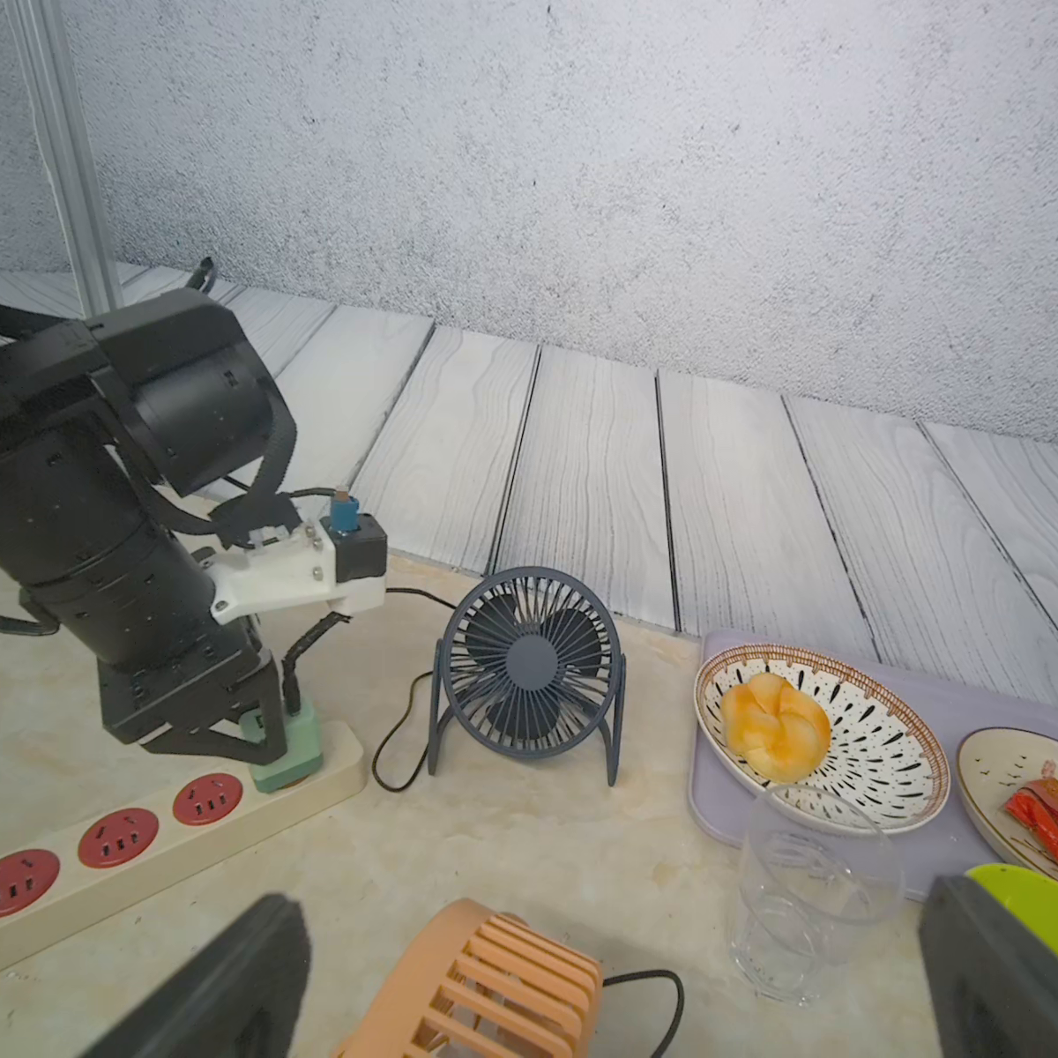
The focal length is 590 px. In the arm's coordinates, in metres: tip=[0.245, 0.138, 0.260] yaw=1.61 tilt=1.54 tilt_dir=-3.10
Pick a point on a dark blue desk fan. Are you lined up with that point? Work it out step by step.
Dark blue desk fan: pixel (531, 668)
Where the gripper would land if it went straight down: below the picture
Error right in the picture ≈ -0.024 m
Error up in the picture ≈ 0.270 m
Picture right, in the arm's axes = (cos(yaw), sin(yaw)) = (cos(1.61), sin(1.61)) = (-0.039, 0.999)
Picture up, in the arm's axes = (-sin(yaw), cos(yaw)) = (-0.999, -0.039)
Move = error right * picture right + error up * picture up = -0.024 * (-0.039, 0.999) + 0.270 * (-0.999, -0.039) = (-0.269, -0.035) m
Goal = tip + move = (0.245, 0.138) + (-0.269, -0.035) = (-0.024, 0.103) m
Distance to move = sqrt((-0.269)^2 + (-0.035)^2) = 0.271 m
Lined up (within 0.02 m)? 0.271 >= 0.02, so no
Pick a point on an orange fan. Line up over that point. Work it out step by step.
Orange fan: pixel (482, 990)
Where the gripper would land if it went straight down: below the picture
Error right in the picture ≈ -0.023 m
Error up in the picture ≈ 0.050 m
Picture right, in the arm's axes = (cos(yaw), sin(yaw)) = (cos(1.61), sin(1.61)) = (-0.039, 0.999)
Picture up, in the arm's axes = (-sin(yaw), cos(yaw)) = (-0.999, -0.039)
Move = error right * picture right + error up * picture up = -0.023 * (-0.039, 0.999) + 0.050 * (-0.999, -0.039) = (-0.049, -0.025) m
Goal = tip + move = (0.245, 0.138) + (-0.049, -0.025) = (0.196, 0.113) m
Distance to move = sqrt((-0.049)^2 + (-0.025)^2) = 0.055 m
Lined up before moving (within 0.02 m)? 0.055 >= 0.02, so no
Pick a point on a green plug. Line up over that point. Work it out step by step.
Green plug: pixel (289, 755)
Where the gripper would land if it went straight down: below the picture
Error right in the picture ≈ -0.165 m
Error up in the picture ≈ 0.207 m
Picture right, in the arm's axes = (cos(yaw), sin(yaw)) = (cos(1.61), sin(1.61)) = (-0.039, 0.999)
Picture up, in the arm's axes = (-sin(yaw), cos(yaw)) = (-0.999, -0.039)
Move = error right * picture right + error up * picture up = -0.165 * (-0.039, 0.999) + 0.207 * (-0.999, -0.039) = (-0.200, -0.173) m
Goal = tip + move = (0.245, 0.138) + (-0.200, -0.173) = (0.045, -0.035) m
Distance to move = sqrt((-0.200)^2 + (-0.173)^2) = 0.264 m
Lined up before moving (within 0.02 m)? 0.264 >= 0.02, so no
